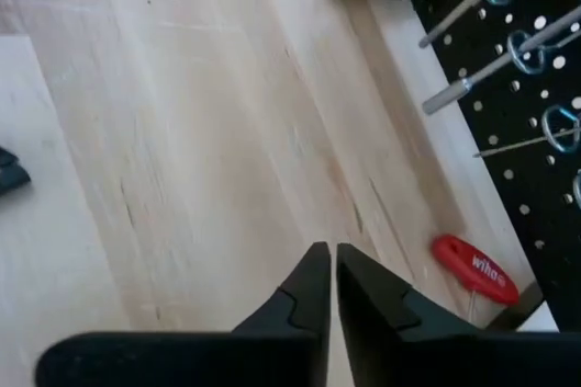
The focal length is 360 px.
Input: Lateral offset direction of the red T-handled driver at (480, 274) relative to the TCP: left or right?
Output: right
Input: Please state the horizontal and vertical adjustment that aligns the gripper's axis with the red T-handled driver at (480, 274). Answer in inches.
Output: 4.1 right and 2.8 down
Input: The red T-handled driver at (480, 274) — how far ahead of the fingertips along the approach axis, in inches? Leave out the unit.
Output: 4.0
